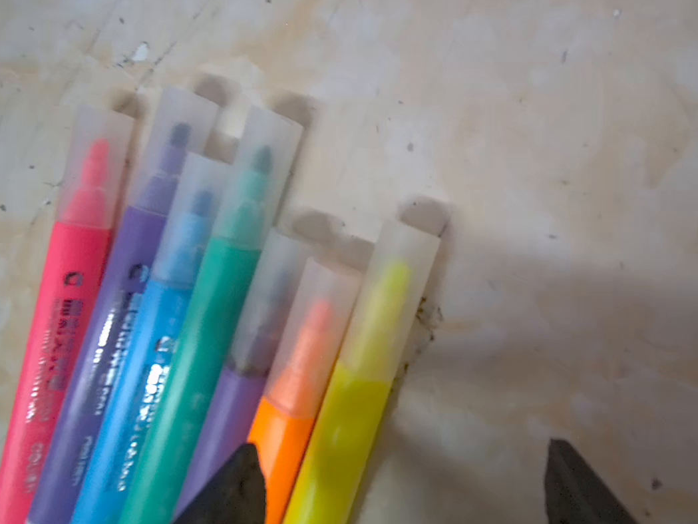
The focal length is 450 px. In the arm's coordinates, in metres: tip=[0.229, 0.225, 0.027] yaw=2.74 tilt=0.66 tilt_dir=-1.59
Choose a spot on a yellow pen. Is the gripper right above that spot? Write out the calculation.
Yellow pen: pixel (349, 437)
Where the gripper would land: (430, 442)
Gap right in the image ≈ -0.018 m
Gap up in the image ≈ 0.002 m
Image right, in the arm's axes = (cos(yaw), sin(yaw)) = (cos(2.74), sin(2.74)) = (-0.920, 0.391)
Image up, in the arm's axes = (-sin(yaw), cos(yaw)) = (-0.391, -0.920)
Move = gap right × image right + gap up × image up = -0.018 × (-0.920, 0.391) + 0.002 × (-0.391, -0.920) = (0.016, -0.009) m
Goal = tip + move = (0.229, 0.225) + (0.016, -0.009) = (0.245, 0.216) m
Length of the move = √(0.016² + (-0.009)²) = 0.018 m
Lined up (within 0.02 m)? 0.018 < 0.02, so yes
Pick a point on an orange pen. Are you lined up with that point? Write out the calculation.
Orange pen: pixel (282, 437)
Where the gripper would land: (430, 442)
Gap right in the image ≈ -0.035 m
Gap up in the image ≈ 0.001 m
Image right, in the arm's axes = (cos(yaw), sin(yaw)) = (cos(2.74), sin(2.74)) = (-0.920, 0.391)
Image up, in the arm's axes = (-sin(yaw), cos(yaw)) = (-0.391, -0.920)
Move = gap right × image right + gap up × image up = -0.035 × (-0.920, 0.391) + 0.001 × (-0.391, -0.920) = (0.032, -0.015) m
Goal = tip + move = (0.229, 0.225) + (0.032, -0.015) = (0.261, 0.210) m
Length of the move = √(0.032² + (-0.015)²) = 0.035 m
Lined up (within 0.02 m)? 0.035 ≥ 0.02, so no
